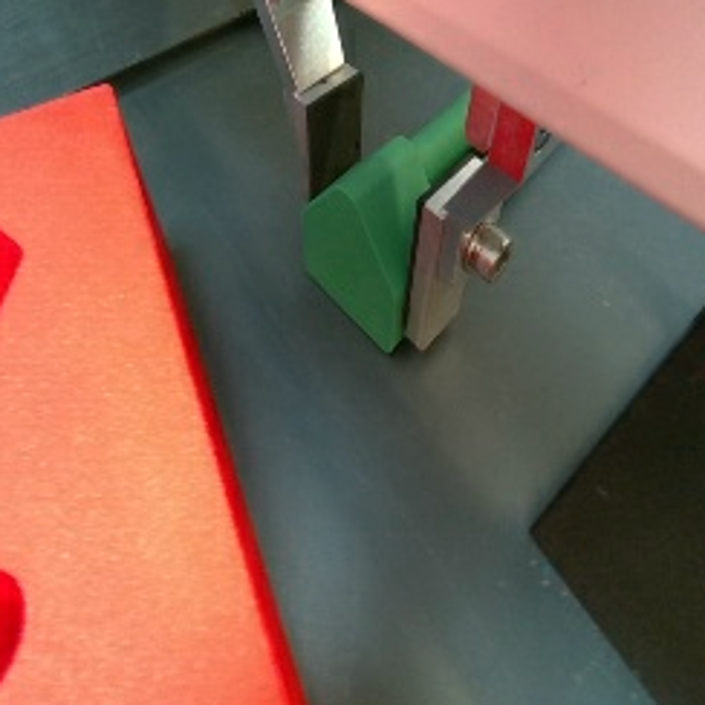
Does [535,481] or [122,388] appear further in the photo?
[535,481]

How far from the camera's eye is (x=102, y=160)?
0.349 ft

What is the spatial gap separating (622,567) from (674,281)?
99 millimetres

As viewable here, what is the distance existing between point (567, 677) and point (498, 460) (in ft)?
0.139

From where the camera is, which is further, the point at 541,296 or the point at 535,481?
the point at 541,296

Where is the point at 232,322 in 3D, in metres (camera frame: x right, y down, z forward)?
(-0.039, -0.007, 0.149)

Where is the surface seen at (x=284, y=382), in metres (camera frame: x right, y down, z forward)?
(-0.021, 0.007, 0.139)

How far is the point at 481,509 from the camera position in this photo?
123mm

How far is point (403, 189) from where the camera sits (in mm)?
125

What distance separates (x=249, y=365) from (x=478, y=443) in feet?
0.234

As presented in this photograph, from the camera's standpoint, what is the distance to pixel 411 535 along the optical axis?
12.0 cm

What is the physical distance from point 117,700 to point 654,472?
0.088m

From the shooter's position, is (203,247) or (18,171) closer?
(18,171)

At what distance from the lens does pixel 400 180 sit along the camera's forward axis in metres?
0.125

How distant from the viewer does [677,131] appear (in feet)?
0.164

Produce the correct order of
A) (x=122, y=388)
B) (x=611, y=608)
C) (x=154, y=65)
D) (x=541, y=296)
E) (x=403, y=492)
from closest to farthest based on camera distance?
(x=122, y=388), (x=611, y=608), (x=403, y=492), (x=541, y=296), (x=154, y=65)

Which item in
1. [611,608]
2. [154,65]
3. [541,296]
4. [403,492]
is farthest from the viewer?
[154,65]

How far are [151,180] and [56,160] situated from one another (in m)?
0.073

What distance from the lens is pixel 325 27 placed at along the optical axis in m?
0.125

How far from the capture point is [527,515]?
0.401ft

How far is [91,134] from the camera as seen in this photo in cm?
11.1

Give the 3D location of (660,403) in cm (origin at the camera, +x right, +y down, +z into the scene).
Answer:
(4.9, 0.6, 7.2)

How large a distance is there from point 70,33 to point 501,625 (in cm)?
22.7
